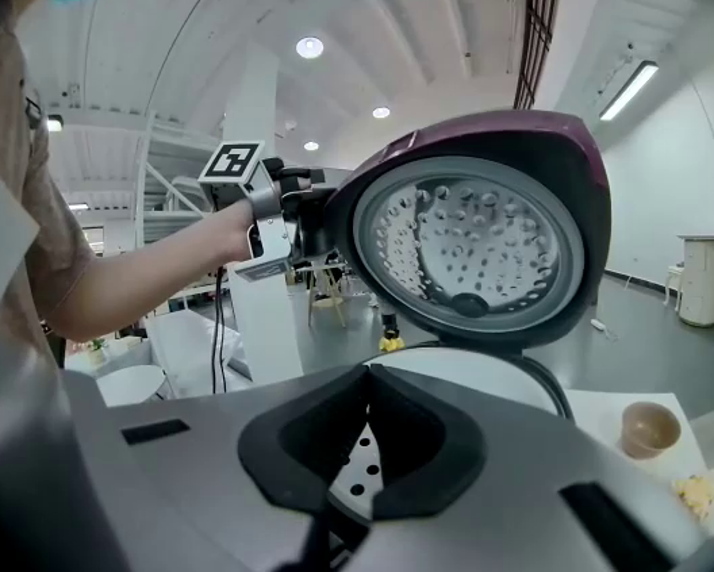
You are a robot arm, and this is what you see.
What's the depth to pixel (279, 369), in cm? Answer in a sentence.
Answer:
That's 121 cm.
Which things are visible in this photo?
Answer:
The photo shows a gripper, an appliance with an open lid, a person's arm, a brown bowl, a white table and ceiling lights.
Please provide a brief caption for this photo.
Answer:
Gripper view in a bright, white-walled workspace
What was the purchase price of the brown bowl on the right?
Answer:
The photo does not reveal its price.
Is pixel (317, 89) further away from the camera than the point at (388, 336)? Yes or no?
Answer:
yes
